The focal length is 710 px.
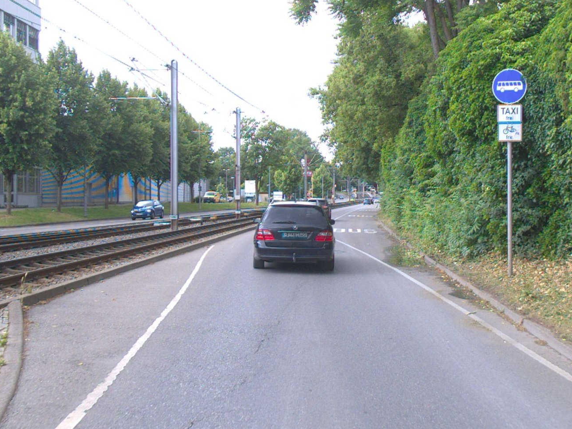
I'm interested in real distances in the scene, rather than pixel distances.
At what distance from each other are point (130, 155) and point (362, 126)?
40870 millimetres

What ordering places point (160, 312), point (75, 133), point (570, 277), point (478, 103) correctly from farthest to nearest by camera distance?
point (75, 133) → point (478, 103) → point (570, 277) → point (160, 312)

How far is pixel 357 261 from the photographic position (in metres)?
17.9

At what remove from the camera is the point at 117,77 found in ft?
224

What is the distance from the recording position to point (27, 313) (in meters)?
9.33

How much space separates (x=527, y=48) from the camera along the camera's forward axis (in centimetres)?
1262

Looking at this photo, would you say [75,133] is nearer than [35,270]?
No

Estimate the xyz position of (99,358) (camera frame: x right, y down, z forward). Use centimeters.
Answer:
(-179, 131, 700)

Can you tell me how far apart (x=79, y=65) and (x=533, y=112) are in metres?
51.7

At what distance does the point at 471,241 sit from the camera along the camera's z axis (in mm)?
15592

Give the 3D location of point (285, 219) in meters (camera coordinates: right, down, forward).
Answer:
(0.00, 0.10, 14.64)

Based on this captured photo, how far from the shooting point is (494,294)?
10.8m

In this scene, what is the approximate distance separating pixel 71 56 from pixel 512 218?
51009 millimetres

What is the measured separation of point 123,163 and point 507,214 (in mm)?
57543

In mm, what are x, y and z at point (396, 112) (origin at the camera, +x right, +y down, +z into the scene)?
(5308, -4671, 33845)

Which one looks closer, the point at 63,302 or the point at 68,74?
the point at 63,302

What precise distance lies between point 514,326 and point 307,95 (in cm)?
2719

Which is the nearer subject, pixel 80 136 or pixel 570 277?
pixel 570 277

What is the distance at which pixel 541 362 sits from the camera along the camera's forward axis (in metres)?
6.74

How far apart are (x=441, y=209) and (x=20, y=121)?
1515 inches

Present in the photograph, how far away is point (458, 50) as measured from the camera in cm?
1459

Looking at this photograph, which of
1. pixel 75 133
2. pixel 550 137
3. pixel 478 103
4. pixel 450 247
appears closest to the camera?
pixel 550 137

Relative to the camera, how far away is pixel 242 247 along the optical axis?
22.0 m
